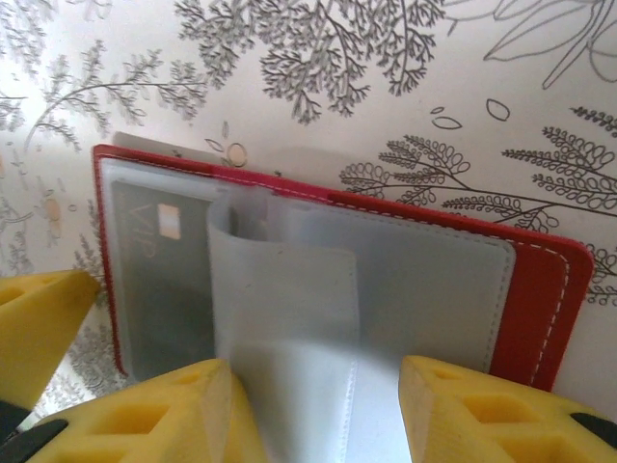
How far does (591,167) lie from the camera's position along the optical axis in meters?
0.071

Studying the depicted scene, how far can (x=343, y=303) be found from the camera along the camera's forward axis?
0.095 m

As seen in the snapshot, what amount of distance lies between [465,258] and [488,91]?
0.116 ft

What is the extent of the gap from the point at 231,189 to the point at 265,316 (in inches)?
1.52

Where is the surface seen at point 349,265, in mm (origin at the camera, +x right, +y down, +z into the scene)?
(9, 8, 93)

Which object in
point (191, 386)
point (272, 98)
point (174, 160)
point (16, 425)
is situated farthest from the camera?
point (16, 425)

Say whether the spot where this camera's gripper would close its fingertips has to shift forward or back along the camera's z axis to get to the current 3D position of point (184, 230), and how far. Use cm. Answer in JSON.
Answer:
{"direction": "forward", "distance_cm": 3.0}

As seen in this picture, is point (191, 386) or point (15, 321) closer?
point (191, 386)

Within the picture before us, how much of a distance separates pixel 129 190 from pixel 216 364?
8.3 cm

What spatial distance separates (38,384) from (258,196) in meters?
0.138

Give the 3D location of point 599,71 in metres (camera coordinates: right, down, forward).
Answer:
(0.052, -0.029, 0.067)

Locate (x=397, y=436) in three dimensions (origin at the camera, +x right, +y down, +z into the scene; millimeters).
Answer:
(24, 57, 103)

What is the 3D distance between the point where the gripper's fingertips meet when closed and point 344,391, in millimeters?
17

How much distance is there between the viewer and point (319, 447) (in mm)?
110

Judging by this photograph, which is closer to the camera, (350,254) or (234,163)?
(350,254)

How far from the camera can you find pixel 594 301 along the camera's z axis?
75 millimetres

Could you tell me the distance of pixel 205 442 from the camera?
72 millimetres

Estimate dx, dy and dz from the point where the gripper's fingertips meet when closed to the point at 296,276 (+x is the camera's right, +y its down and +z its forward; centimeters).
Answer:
(-0.5, -2.4, 0.0)

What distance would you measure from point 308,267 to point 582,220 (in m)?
0.058

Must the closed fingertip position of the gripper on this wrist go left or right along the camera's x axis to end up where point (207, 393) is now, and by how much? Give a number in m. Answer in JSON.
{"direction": "left", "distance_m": 0.022}

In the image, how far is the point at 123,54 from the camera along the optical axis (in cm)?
13.2

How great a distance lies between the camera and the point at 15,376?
150mm

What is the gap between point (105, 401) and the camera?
0.069 meters

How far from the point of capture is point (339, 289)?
0.308 ft

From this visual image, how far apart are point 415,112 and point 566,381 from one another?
6.8 cm

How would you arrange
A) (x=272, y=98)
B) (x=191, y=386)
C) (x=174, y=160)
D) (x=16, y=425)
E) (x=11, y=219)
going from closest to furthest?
(x=191, y=386)
(x=272, y=98)
(x=174, y=160)
(x=16, y=425)
(x=11, y=219)

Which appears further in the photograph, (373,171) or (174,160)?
(174,160)
